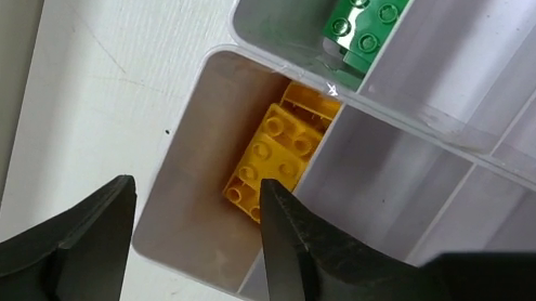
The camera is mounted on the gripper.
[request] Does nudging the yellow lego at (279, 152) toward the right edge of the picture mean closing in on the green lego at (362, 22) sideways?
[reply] yes
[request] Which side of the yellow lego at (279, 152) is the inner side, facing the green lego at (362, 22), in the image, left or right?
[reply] right
